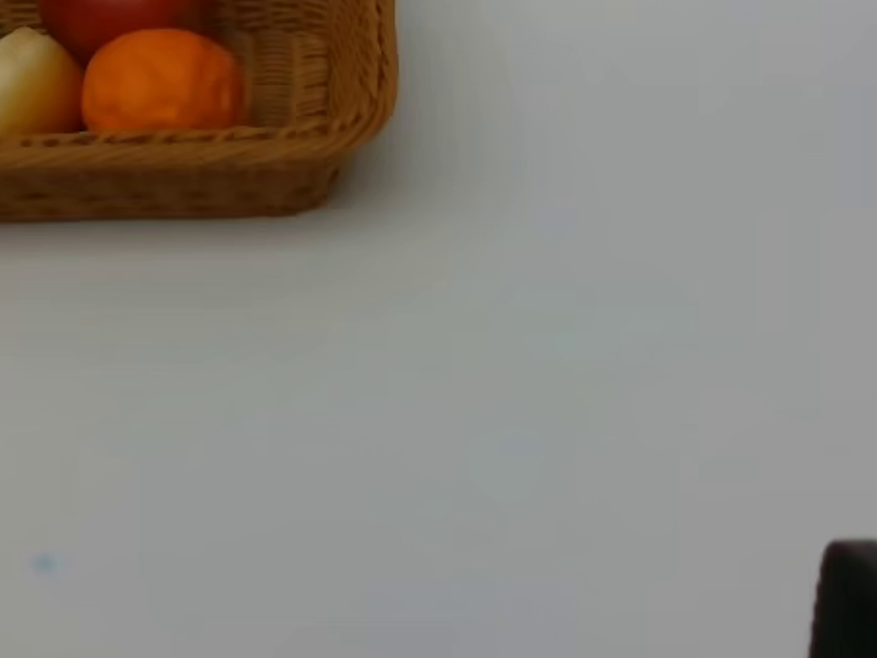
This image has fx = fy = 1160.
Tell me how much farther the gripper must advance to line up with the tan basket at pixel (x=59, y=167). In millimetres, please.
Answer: 358 mm
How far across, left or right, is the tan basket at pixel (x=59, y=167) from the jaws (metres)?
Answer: left by 0.110 m
